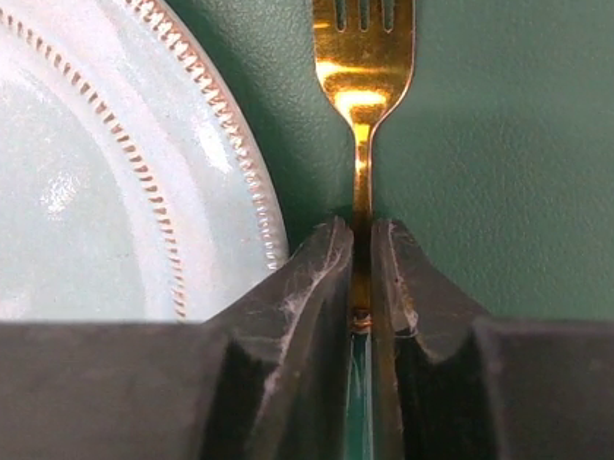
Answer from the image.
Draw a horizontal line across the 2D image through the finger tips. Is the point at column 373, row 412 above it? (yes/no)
no
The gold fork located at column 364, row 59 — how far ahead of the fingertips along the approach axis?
roughly 2.4 centimetres
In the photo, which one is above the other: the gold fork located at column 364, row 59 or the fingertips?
the gold fork located at column 364, row 59
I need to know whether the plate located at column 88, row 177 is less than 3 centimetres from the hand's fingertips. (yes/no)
no
